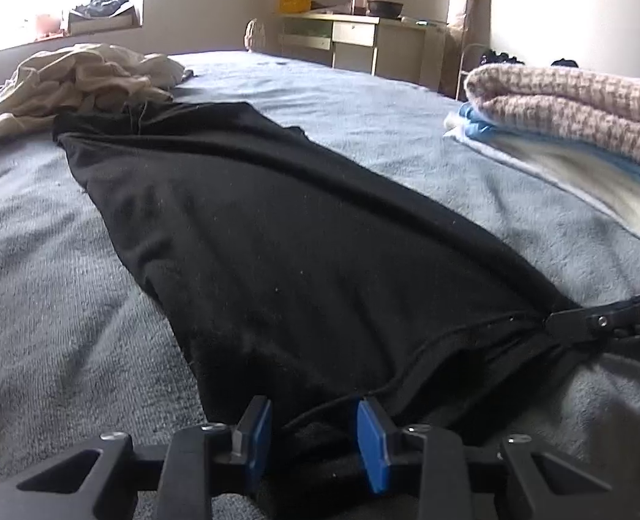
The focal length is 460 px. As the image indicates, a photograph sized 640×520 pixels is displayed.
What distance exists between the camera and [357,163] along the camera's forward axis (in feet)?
1.303

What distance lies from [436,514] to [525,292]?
0.207 m

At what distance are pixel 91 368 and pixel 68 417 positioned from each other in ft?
0.101

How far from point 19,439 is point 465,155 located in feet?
1.581

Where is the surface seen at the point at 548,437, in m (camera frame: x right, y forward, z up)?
(0.102, 0.174, -0.077)

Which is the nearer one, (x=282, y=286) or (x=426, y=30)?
(x=282, y=286)

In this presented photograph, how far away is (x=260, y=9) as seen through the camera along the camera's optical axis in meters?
2.109

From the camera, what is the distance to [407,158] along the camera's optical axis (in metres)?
0.459

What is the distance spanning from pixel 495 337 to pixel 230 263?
0.489 ft

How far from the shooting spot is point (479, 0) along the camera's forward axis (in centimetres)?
168.8

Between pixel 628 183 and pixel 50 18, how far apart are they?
2598mm

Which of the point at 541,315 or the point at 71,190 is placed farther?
the point at 71,190

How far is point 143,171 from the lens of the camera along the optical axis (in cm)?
38.4

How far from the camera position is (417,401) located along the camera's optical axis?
0.586 ft

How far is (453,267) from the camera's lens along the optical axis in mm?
265

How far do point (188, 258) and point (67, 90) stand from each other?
0.524m

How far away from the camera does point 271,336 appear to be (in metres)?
0.204

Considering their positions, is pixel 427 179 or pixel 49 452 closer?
pixel 49 452

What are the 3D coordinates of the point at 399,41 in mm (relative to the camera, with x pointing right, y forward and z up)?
(329, 1747, 918)

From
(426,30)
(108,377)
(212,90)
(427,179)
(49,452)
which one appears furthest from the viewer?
(426,30)

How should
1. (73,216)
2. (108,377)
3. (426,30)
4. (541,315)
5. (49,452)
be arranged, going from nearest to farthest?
(49,452) → (108,377) → (541,315) → (73,216) → (426,30)

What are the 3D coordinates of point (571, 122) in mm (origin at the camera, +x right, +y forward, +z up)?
(246, 388, 140)

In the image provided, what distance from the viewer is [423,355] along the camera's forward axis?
200 mm
